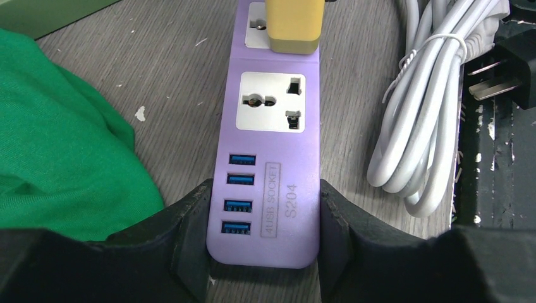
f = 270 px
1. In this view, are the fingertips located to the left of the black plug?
Yes.
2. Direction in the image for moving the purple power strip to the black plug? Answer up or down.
Up.
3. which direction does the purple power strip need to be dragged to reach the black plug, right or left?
Right.
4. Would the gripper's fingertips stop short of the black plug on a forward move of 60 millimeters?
No.
